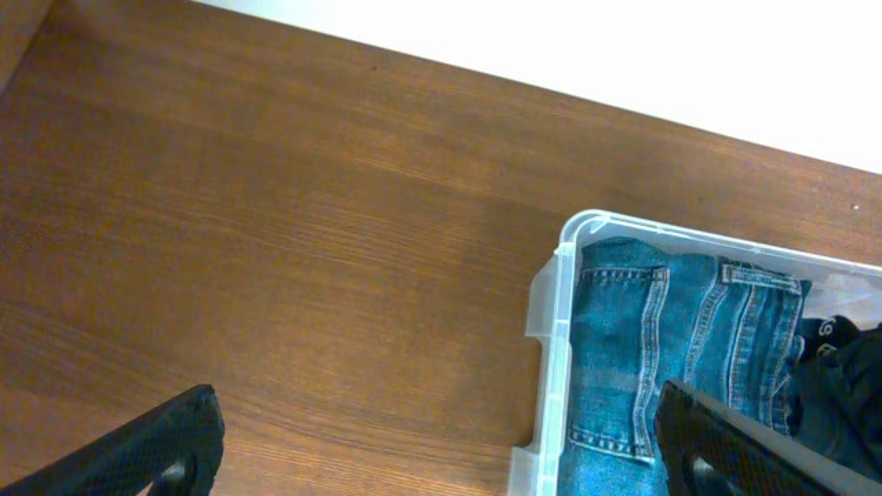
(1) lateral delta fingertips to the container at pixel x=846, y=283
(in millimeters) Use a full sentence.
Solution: The lateral offset of the container at pixel x=846, y=283 from the gripper fingertips is 331 millimeters right.
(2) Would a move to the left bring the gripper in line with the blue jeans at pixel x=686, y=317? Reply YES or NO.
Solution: NO.
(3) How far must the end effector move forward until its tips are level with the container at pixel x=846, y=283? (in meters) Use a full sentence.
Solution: The approach depth from the fingertips to the container at pixel x=846, y=283 is about 0.244 meters.
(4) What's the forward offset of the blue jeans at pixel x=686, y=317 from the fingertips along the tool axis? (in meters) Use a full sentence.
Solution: The gripper's remaining advance to be level with the blue jeans at pixel x=686, y=317 is 0.213 meters.
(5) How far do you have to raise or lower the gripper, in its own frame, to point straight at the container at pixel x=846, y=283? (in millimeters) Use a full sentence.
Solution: For the arm to point straight at the container at pixel x=846, y=283, its up/down shift in the end effector's frame is 112 millimeters down.
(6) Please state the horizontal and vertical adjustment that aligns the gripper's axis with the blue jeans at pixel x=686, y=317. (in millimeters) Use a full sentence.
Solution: The alignment correction needed for the blue jeans at pixel x=686, y=317 in gripper coordinates is 188 millimeters right and 125 millimeters down.
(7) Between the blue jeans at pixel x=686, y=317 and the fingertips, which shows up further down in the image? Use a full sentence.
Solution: In the image, the fingertips appear further down.
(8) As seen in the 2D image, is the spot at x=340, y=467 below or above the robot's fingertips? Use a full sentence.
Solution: In the 2D image, the spot at x=340, y=467 is below the robot's fingertips.
